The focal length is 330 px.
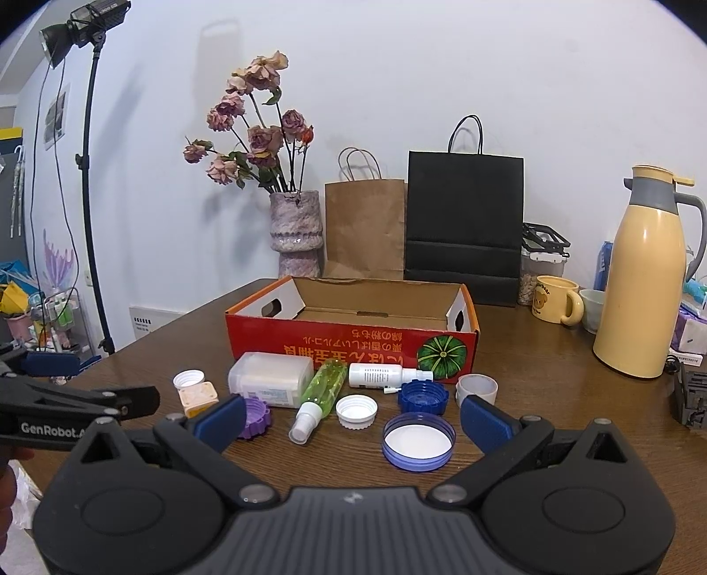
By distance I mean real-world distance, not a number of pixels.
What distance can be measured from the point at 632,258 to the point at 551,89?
1.765ft

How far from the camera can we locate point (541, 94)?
56.9 cm

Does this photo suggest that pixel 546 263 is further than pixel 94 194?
No

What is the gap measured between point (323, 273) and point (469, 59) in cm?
68.8

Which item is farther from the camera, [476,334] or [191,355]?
[191,355]

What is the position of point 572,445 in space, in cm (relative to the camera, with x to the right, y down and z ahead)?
(6.2, 3.6, 7.3)

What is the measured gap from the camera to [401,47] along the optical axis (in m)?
0.62

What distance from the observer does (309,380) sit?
1.178 feet

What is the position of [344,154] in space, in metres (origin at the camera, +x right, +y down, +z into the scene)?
(-0.027, -0.429, 0.775)

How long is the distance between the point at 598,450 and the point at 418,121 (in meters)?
0.82

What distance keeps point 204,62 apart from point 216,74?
97mm

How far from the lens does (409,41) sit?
0.61 metres

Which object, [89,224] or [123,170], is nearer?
[89,224]

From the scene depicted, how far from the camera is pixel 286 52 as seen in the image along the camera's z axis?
69.9cm

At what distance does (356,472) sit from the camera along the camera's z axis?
0.26 meters

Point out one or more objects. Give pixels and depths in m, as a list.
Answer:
- white plastic case (272, 381): 0.334 m
- wide blue lid (419, 440): 0.292 m
- empty red cardboard box (349, 341): 0.395 m
- cream plug adapter (199, 396): 0.308 m
- white bottle (380, 375): 0.371 m
- green spray bottle (323, 394): 0.336 m

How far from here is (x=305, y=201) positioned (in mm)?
744

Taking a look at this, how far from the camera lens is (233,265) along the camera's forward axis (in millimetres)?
991
